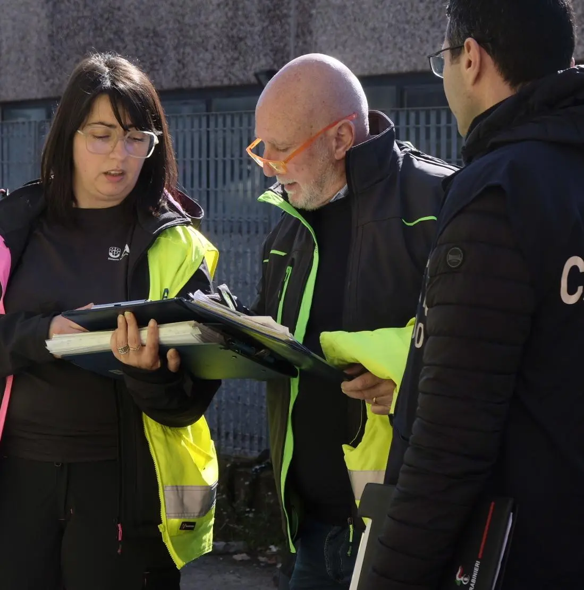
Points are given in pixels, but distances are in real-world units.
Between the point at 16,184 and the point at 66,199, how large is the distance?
374 cm

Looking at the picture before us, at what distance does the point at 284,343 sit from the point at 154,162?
3.68 feet

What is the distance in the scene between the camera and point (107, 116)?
2785 mm

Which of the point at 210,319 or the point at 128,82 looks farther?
the point at 128,82

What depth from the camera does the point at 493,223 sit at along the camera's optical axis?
1.51 m

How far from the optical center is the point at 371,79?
18.4ft

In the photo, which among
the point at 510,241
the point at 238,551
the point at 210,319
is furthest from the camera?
the point at 238,551

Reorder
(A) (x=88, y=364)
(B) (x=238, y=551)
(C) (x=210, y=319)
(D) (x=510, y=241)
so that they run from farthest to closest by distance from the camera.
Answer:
(B) (x=238, y=551) → (A) (x=88, y=364) → (C) (x=210, y=319) → (D) (x=510, y=241)

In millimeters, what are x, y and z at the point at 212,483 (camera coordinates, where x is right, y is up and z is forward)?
(-236, -563, 2697)

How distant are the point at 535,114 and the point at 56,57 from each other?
5.80 metres

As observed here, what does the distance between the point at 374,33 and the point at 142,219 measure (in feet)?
10.2

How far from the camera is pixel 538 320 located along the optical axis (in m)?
1.52

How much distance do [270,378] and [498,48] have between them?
1202 millimetres

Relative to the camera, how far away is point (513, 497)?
1.54 m

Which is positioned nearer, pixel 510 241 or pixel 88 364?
pixel 510 241

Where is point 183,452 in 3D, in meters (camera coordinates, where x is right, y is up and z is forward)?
(-0.32, -0.46, 2.65)

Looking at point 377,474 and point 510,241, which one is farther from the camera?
point 377,474

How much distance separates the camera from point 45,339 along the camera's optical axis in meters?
2.49

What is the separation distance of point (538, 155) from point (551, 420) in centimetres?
45

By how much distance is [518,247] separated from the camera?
4.89 feet

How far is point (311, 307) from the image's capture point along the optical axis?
2.52m

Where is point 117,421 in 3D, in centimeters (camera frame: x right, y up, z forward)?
(-51, -37, 263)

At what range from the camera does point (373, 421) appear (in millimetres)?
2344
